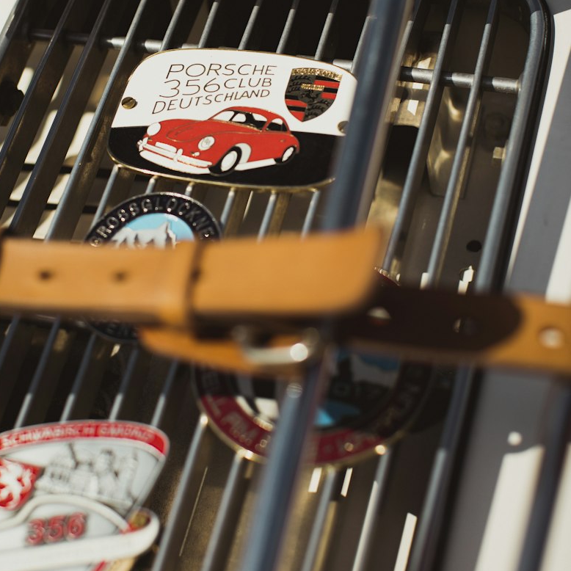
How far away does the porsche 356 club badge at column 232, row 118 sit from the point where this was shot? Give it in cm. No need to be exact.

61 centimeters

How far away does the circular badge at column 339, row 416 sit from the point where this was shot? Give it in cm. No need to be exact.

53 centimeters

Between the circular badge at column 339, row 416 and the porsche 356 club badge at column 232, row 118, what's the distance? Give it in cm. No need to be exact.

13 centimeters

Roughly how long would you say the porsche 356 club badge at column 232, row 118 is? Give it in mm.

90 millimeters

